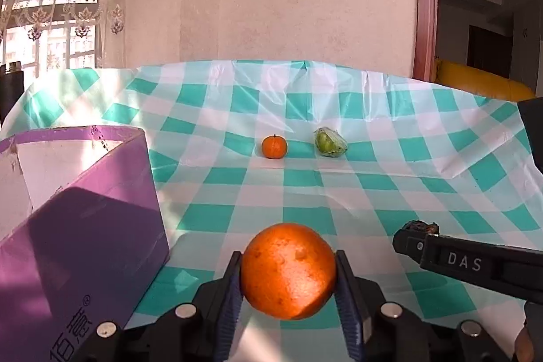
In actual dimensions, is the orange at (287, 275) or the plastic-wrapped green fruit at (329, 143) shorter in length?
orange
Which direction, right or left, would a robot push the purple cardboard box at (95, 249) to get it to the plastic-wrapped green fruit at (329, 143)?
right
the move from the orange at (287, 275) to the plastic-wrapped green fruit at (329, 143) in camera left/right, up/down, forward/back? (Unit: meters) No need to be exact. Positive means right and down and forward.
[0.07, -0.12, 0.37]
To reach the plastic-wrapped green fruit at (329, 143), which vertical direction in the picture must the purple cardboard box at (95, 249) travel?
up
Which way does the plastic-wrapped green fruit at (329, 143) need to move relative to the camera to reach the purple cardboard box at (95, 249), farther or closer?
closer
